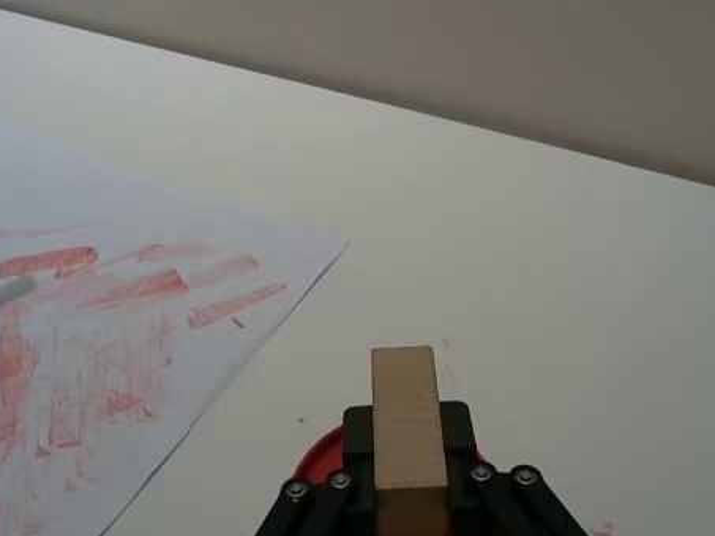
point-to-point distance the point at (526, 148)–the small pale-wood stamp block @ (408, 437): 241 mm.
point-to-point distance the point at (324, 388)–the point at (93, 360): 89 mm.
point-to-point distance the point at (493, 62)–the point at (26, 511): 315 mm.
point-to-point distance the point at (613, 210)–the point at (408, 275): 117 mm.
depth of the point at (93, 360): 240 mm.
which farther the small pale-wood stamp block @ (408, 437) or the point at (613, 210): The point at (613, 210).
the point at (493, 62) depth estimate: 361 mm.
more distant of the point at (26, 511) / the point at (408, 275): The point at (408, 275).
